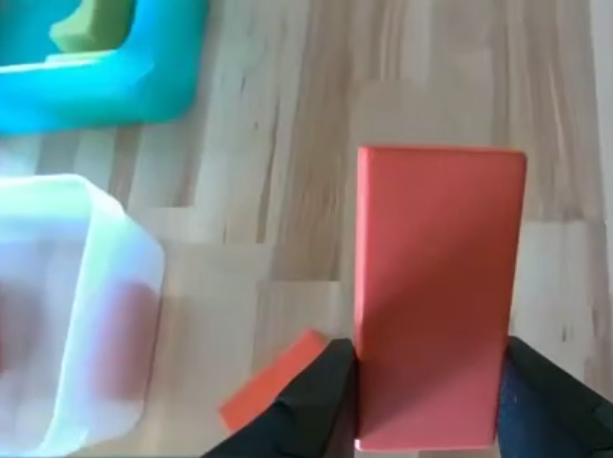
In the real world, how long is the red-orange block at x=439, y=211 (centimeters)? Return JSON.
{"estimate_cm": 5.8}
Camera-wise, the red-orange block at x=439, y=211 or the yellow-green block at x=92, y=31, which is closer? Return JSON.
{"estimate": "red-orange block"}
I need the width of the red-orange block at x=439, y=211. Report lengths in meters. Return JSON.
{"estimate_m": 0.029}
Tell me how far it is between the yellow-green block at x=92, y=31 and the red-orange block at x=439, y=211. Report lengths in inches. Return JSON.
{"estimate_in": 12.3}
